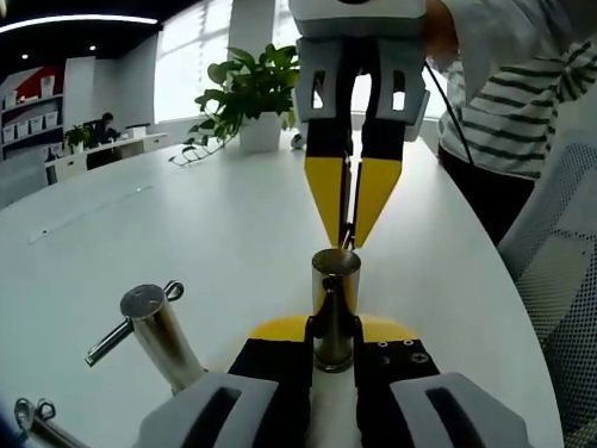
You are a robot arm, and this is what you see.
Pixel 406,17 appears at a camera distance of 3.5 in.
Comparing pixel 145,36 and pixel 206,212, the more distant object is pixel 145,36.
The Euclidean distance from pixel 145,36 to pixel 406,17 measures 207.8 in.
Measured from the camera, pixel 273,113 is 28.1 in away.
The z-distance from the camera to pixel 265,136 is 29.6 in.
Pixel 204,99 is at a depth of 25.0 in.
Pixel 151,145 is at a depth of 109.3 in.
